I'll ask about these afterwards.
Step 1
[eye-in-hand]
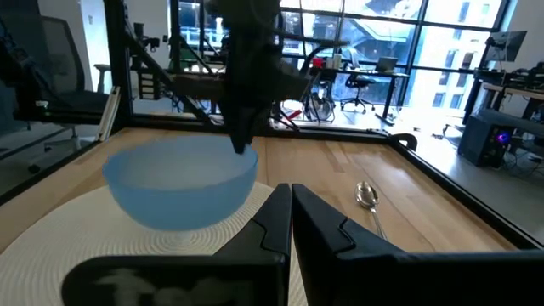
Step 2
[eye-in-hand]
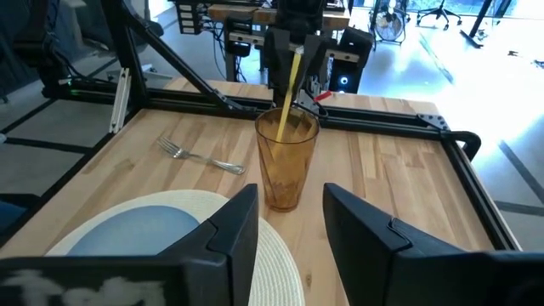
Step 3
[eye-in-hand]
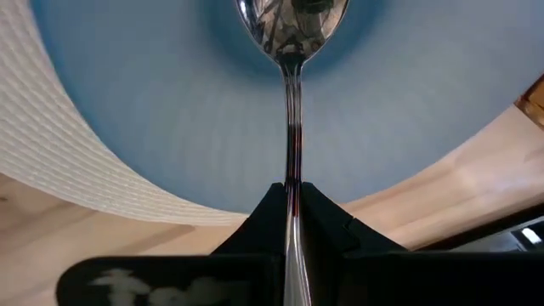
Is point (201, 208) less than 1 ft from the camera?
Yes
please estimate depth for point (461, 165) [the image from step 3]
The estimated depth of point (461, 165) from the camera is 1 ft.
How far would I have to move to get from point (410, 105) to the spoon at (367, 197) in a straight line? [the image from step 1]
The spoon at (367, 197) lies at a distance from point (410, 105) of about 15 ft.
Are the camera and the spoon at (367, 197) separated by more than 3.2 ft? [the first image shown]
No
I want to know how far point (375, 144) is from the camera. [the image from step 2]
The depth at point (375, 144) is 2 ft.
